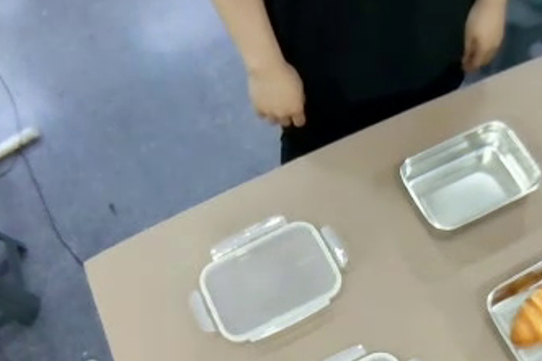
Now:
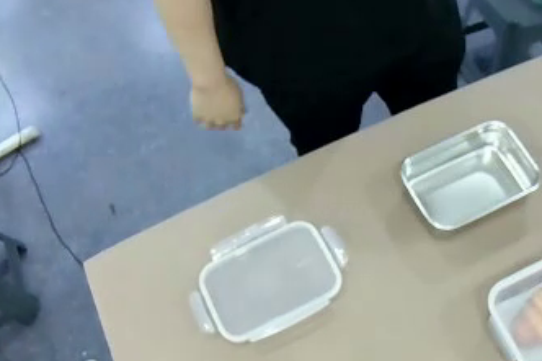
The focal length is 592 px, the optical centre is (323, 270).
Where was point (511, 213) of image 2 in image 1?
[511, 213]
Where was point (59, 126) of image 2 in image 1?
[59, 127]
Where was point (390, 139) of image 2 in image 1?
[390, 140]
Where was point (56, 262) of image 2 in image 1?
[57, 262]
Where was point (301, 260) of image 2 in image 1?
[301, 260]
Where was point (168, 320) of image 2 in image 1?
[169, 320]
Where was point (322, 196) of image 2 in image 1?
[322, 197]
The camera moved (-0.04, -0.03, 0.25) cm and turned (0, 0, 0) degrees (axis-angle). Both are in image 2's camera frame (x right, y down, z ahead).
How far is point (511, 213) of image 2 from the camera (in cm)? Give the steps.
Same point in image 1: (511, 213)
Lens distortion: too large to triangulate
Depth ≈ 84.6 cm
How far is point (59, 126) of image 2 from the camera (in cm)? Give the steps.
Same point in image 1: (59, 127)
Lens distortion: too large to triangulate
Depth ≈ 209.4 cm
